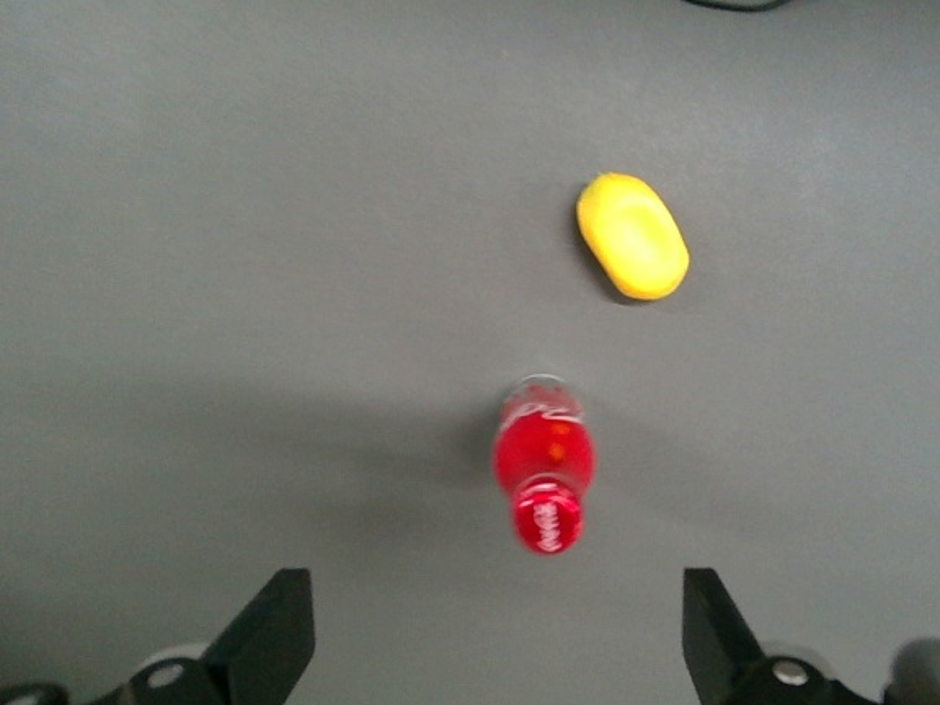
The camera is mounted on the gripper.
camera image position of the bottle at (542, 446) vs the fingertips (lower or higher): Higher.
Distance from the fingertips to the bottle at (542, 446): 125 mm.
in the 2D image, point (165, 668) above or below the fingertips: Below.
